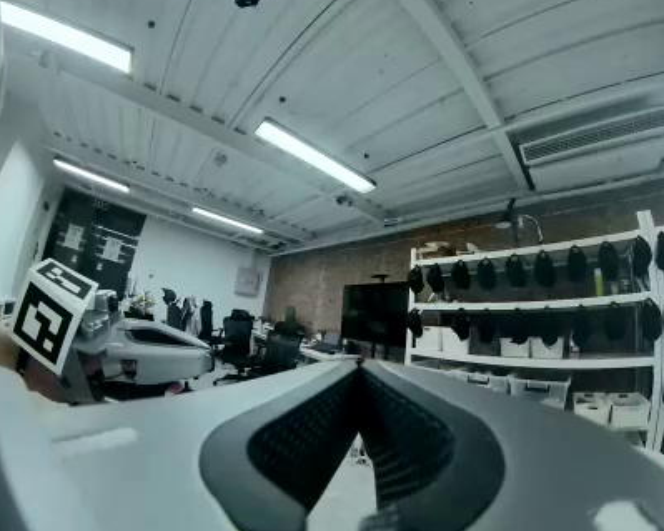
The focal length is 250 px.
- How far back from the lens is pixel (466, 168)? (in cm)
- In camera coordinates, pixel (466, 168) has a depth of 230.8 cm.
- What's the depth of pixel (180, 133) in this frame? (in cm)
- The estimated depth of pixel (180, 133) from the camera is 241.5 cm.
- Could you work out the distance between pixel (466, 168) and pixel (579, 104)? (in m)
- Going straight from pixel (466, 168) to pixel (579, 104) covers 1.355 m.
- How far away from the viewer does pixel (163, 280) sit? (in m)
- From the viewpoint of this photo, pixel (163, 280) is 4.921 m away.
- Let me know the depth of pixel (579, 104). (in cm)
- The estimated depth of pixel (579, 104) from the camera is 96.4 cm.
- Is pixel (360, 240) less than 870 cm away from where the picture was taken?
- yep
